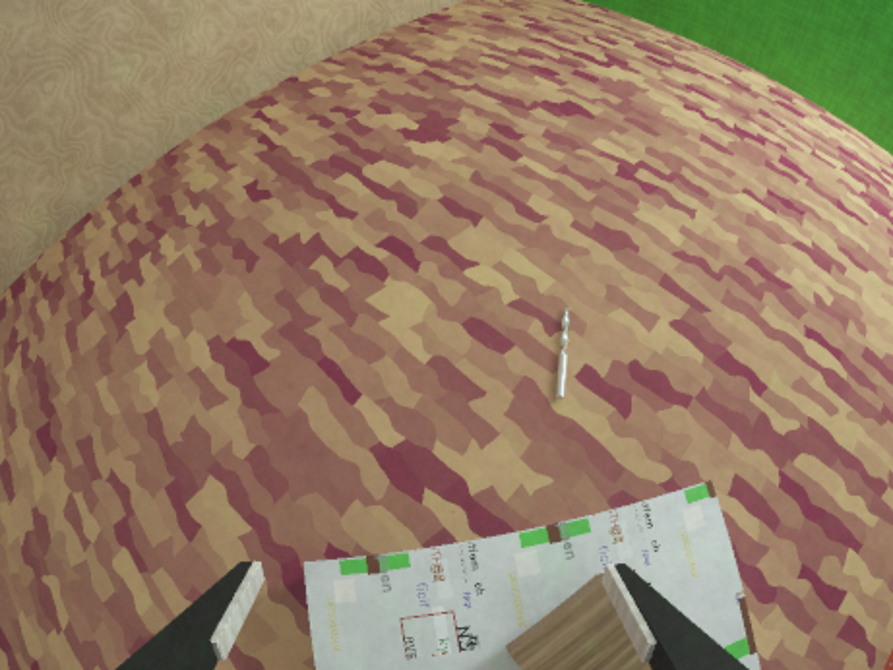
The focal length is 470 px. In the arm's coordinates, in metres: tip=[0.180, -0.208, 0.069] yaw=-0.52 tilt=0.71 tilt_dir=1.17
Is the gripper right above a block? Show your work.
Block: pixel (582, 653)
Spot straight below the gripper: (451, 587)
Offset right in the picture ~ 0.053 m
Offset up in the picture ~ -0.032 m
Picture right, in the arm's axes = (cos(yaw), sin(yaw)) = (cos(-0.52), sin(-0.52)) = (0.868, -0.497)
Picture up, in the arm's axes = (-sin(yaw), cos(yaw)) = (0.497, 0.868)
Move = offset right * picture right + offset up * picture up = 0.053 * (0.868, -0.497) + (-0.032) * (0.497, 0.868) = (0.030, -0.054) m
New position = tip + move = (0.180, -0.208) + (0.030, -0.054) = (0.210, -0.262) m
Distance to move = sqrt(0.030**2 + (-0.054)**2) = 0.062 m
Lined up (within 0.02 m)? 0.062 >= 0.02, so no
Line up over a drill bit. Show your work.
Drill bit: pixel (562, 357)
Spot straight below the gripper: (451, 587)
Offset right in the picture ~ 0.067 m
Offset up in the picture ~ 0.134 m
Picture right, in the arm's axes = (cos(yaw), sin(yaw)) = (cos(-0.52), sin(-0.52)) = (0.868, -0.497)
Picture up, in the arm's axes = (-sin(yaw), cos(yaw)) = (0.497, 0.868)
Move = offset right * picture right + offset up * picture up = 0.067 * (0.868, -0.497) + 0.134 * (0.497, 0.868) = (0.125, 0.083) m
New position = tip + move = (0.180, -0.208) + (0.125, 0.083) = (0.305, -0.125) m
Distance to move = sqrt(0.125**2 + 0.083**2) = 0.150 m
Lined up already (within 0.02 m)? 0.150 >= 0.02, so no
